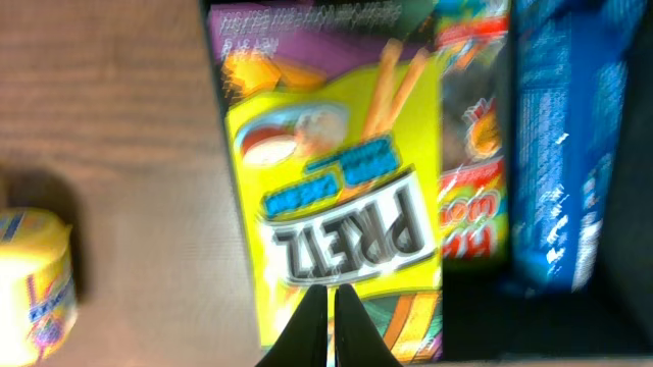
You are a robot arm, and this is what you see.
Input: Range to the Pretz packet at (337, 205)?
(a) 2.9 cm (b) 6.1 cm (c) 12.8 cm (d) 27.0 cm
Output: c
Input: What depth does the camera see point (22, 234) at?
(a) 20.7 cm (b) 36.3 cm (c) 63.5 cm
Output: a
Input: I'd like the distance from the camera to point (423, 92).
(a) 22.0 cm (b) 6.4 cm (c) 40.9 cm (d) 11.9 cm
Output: d
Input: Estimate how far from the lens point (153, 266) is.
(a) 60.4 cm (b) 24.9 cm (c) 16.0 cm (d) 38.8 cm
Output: b
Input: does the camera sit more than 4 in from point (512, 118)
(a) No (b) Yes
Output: b
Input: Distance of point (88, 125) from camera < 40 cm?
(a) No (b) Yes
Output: b
